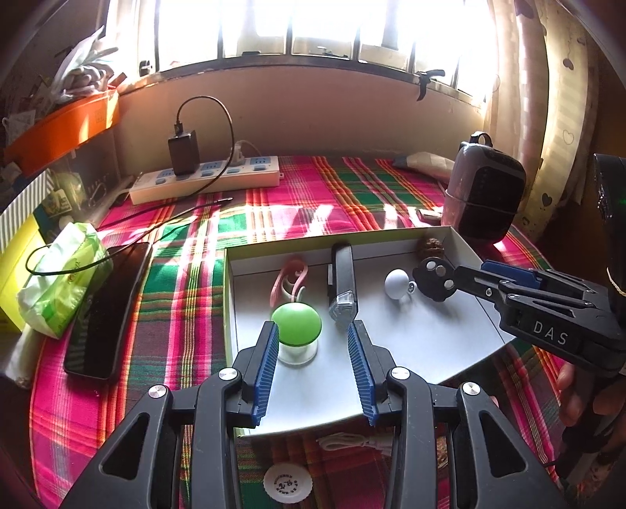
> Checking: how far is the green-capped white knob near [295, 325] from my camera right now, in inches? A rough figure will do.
About 6 in
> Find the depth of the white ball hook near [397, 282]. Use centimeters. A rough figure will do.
About 20 cm
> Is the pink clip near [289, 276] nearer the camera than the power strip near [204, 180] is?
Yes
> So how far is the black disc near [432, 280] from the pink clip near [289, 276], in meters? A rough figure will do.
About 0.13 m
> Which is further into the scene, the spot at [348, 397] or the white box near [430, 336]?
The white box near [430, 336]
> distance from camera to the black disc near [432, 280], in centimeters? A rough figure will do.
About 21 cm
